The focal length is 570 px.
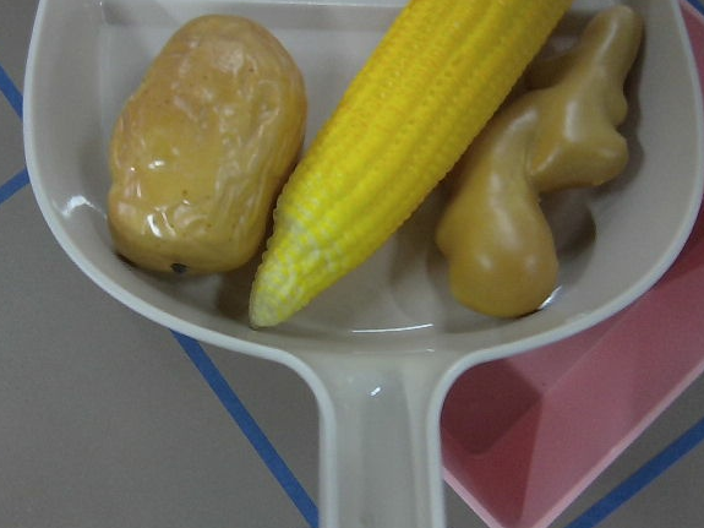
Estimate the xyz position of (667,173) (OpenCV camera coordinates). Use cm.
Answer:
(11.1, -3.2, 20.3)

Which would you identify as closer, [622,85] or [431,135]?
[431,135]

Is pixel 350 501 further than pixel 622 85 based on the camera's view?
No

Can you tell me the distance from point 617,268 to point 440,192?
0.068 meters

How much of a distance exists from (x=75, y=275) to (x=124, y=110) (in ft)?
0.728

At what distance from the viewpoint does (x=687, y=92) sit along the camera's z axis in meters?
0.205

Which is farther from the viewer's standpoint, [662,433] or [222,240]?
[662,433]

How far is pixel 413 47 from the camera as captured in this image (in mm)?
195

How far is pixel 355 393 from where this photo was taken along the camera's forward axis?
6.20 inches

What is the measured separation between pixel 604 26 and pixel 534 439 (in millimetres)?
221

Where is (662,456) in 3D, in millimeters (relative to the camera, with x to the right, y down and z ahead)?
(187, 115, 348)

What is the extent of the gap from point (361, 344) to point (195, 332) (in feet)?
0.200

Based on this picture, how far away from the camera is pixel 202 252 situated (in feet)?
0.610

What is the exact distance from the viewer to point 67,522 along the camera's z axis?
359 mm

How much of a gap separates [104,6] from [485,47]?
0.149 metres

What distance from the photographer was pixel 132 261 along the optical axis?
0.632ft

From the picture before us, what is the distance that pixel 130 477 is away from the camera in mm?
361

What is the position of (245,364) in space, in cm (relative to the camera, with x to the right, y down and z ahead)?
(-6.8, 6.4, 36.5)

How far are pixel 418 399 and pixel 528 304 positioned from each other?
0.064 m

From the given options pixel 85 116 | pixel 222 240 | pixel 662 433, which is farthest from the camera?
pixel 662 433

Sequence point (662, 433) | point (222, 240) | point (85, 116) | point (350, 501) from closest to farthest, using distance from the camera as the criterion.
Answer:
point (350, 501) < point (222, 240) < point (85, 116) < point (662, 433)

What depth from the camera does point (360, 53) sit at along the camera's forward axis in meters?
0.230

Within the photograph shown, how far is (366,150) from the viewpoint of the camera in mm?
192
